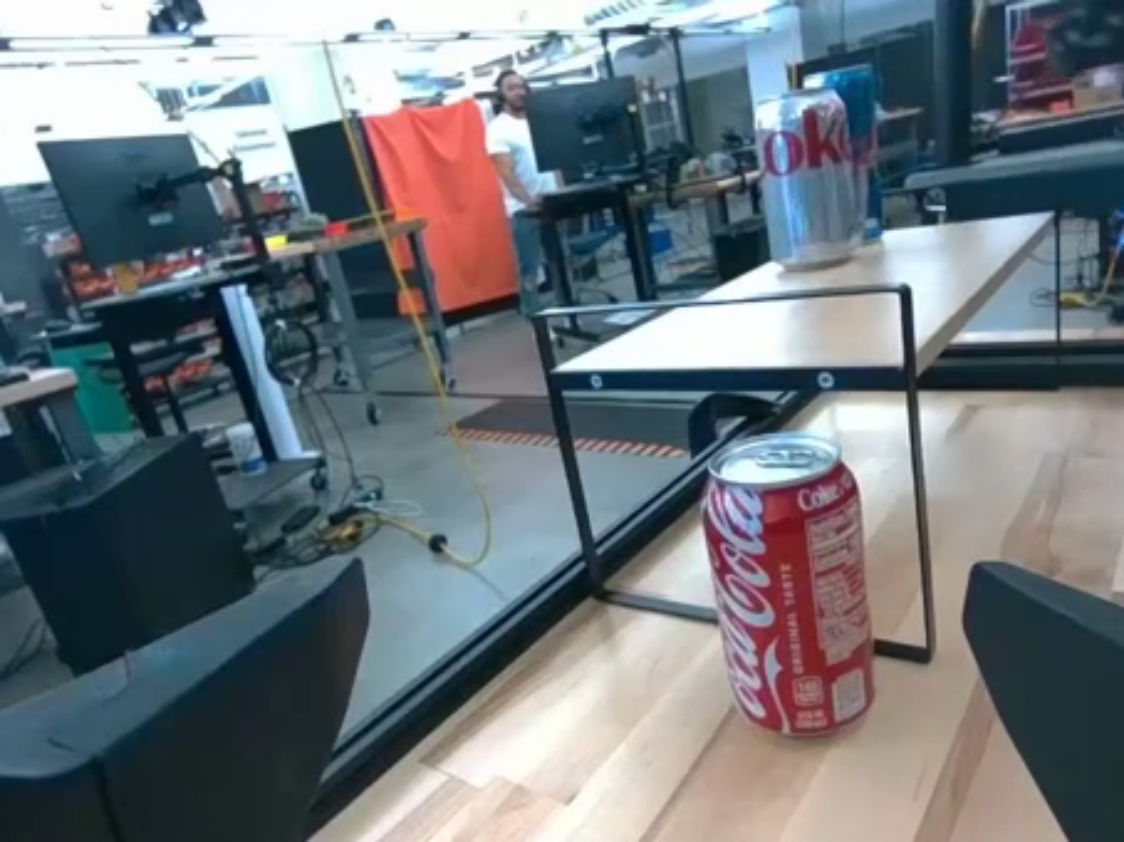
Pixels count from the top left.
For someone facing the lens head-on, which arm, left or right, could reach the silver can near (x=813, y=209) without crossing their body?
left
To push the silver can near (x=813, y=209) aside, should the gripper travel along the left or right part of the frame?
right
